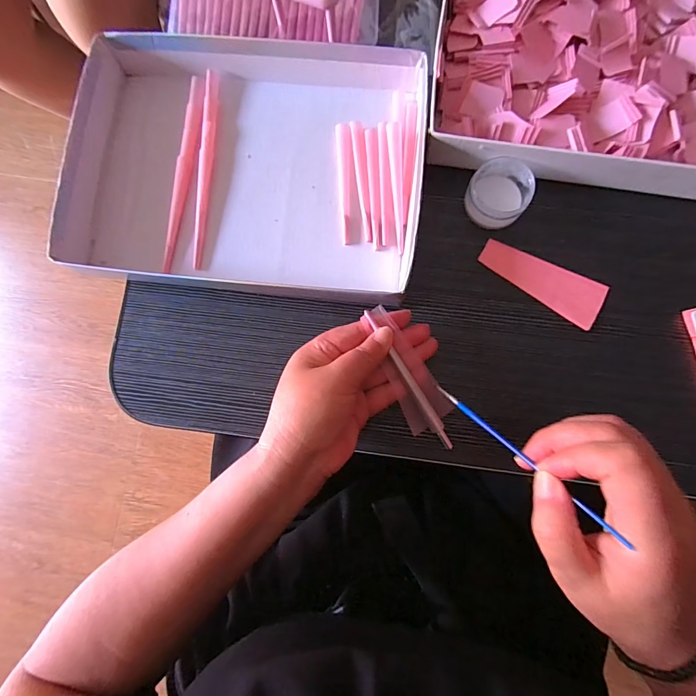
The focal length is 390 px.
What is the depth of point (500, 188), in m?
0.32
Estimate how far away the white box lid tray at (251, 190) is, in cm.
34.1
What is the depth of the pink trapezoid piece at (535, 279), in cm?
33.3
